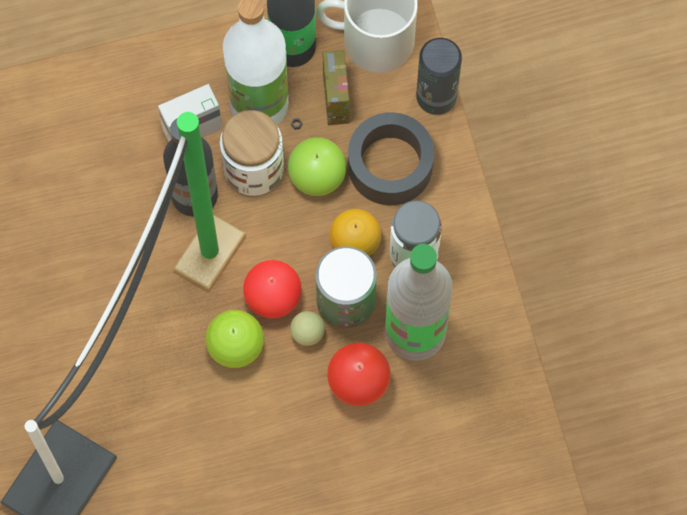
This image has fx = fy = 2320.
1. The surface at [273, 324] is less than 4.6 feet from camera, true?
no
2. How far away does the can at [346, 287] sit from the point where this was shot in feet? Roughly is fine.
~9 feet
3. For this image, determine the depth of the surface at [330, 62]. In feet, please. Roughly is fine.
~10 feet
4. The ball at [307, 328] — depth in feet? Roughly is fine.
~9 feet
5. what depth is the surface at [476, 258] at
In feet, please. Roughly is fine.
~10 feet
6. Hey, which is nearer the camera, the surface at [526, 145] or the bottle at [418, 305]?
the bottle at [418, 305]
